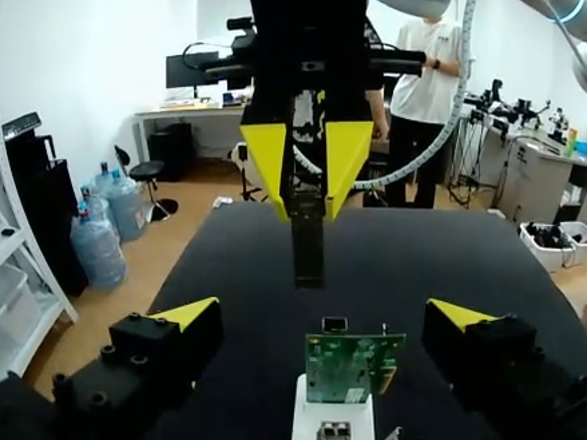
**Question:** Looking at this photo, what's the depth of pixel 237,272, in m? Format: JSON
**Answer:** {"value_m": 0.438}

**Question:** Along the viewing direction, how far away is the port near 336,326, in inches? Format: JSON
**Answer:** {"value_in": 6.8}

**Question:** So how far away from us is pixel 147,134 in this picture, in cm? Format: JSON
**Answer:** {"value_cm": 245.6}

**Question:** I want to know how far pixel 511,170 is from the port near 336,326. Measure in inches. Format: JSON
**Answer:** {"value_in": 79.8}

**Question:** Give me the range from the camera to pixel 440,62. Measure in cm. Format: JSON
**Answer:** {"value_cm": 107.4}

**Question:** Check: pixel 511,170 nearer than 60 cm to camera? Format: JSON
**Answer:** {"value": false}

